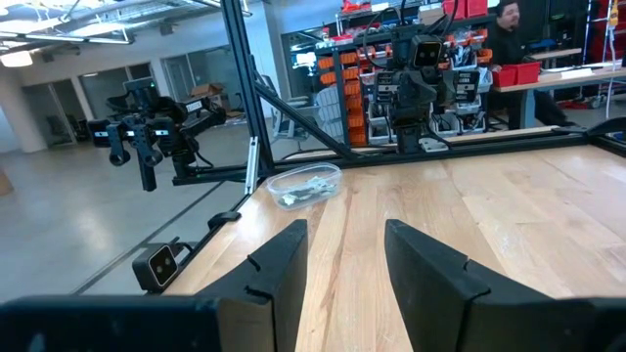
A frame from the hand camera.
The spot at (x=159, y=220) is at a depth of 273 cm.
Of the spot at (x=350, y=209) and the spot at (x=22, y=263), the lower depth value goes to the spot at (x=350, y=209).
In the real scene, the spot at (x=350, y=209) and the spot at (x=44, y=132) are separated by 616 cm, point to point.
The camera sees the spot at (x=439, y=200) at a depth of 52 cm.
